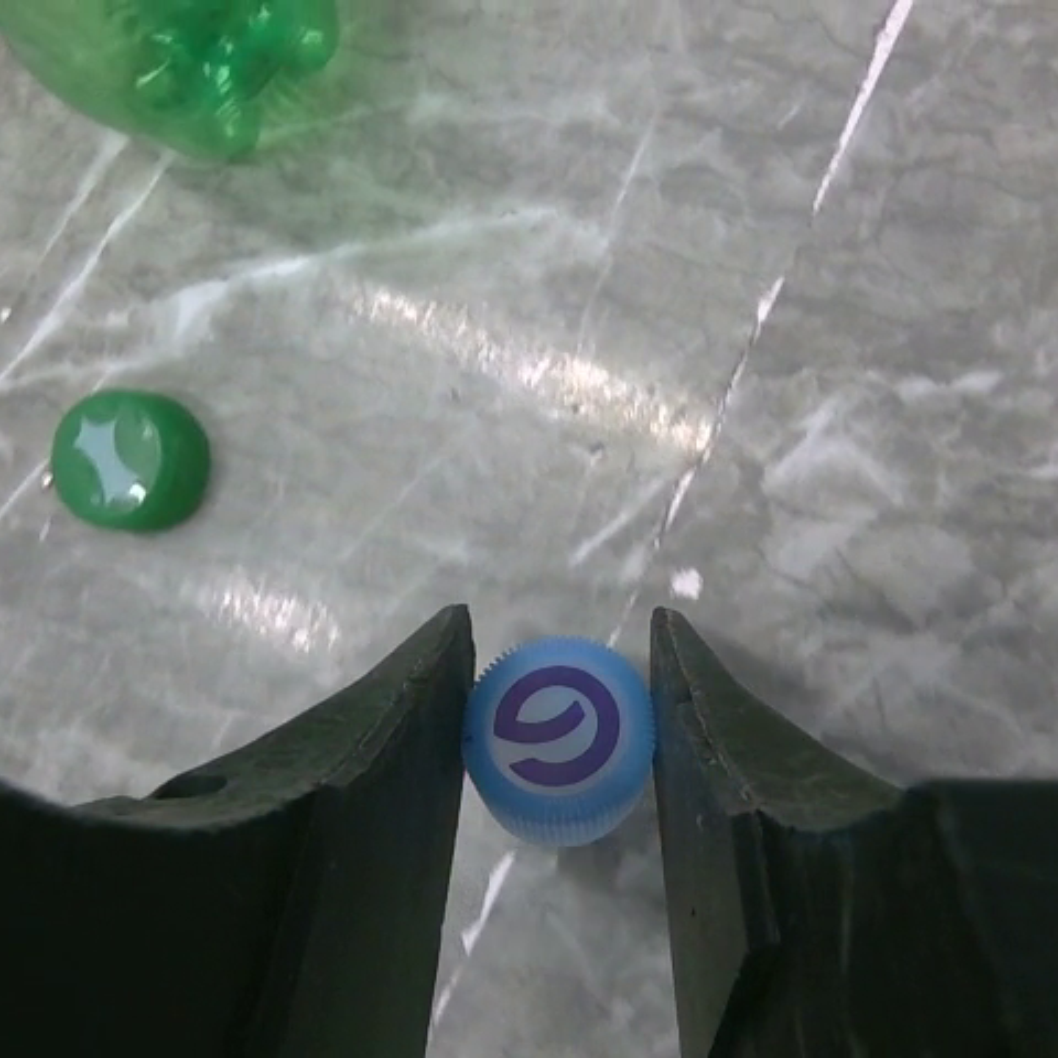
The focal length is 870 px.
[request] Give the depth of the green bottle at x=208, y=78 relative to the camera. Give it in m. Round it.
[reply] 0.16
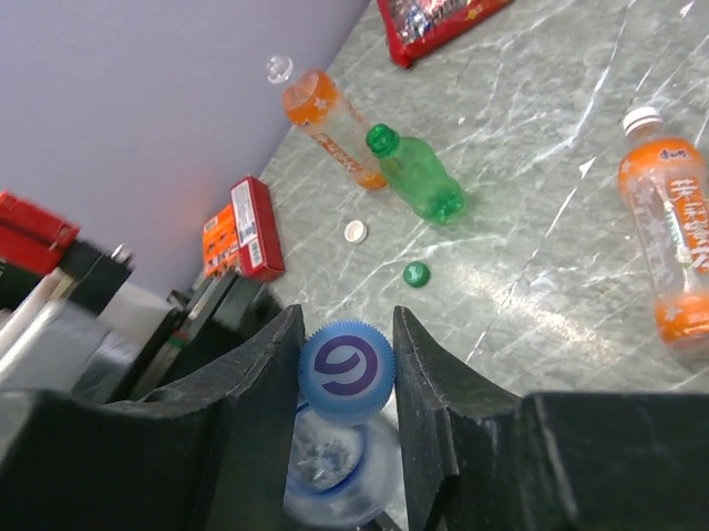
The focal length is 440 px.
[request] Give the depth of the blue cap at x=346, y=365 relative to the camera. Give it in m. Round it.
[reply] 0.13
